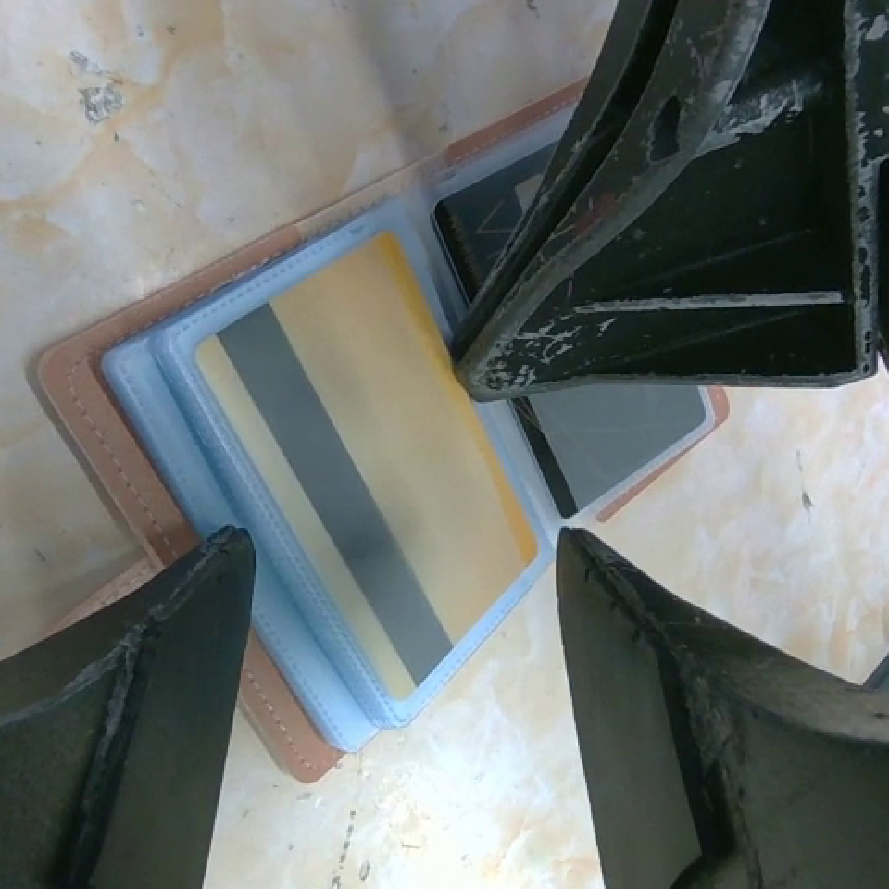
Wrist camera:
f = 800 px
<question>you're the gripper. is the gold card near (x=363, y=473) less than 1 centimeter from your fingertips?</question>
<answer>nope</answer>
